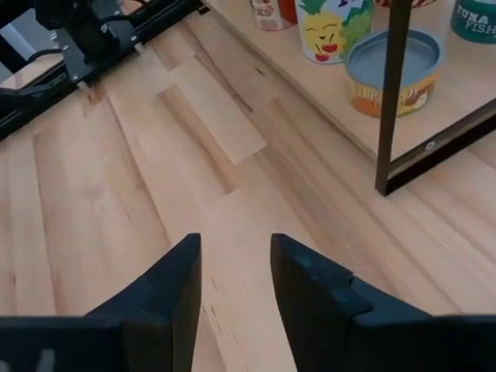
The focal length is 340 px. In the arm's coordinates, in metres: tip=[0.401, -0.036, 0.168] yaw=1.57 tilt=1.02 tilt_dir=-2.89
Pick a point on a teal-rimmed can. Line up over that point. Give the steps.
Teal-rimmed can: at (490, 21)
Going straight down, the gripper lands at: (311, 343)
Gap right in the picture ≈ 0.171 m
Gap up in the picture ≈ 0.196 m
Picture right, in the arm's axes = (cos(yaw), sin(yaw)) = (cos(1.57), sin(1.57)) = (0.001, 1.000)
Picture up, in the arm's axes = (-sin(yaw), cos(yaw)) = (-1.000, 0.001)
Move = gap right × picture right + gap up × picture up = 0.171 × (0.001, 1.000) + 0.196 × (-1.000, 0.001) = (-0.196, 0.171) m
Target = tip + move = (0.401, -0.036) + (-0.196, 0.171) = (0.205, 0.135) m
Length of the move = √((-0.196)² + 0.171²) = 0.260 m
Lined up already (within 0.02 m)? 0.260 ≥ 0.02, so no
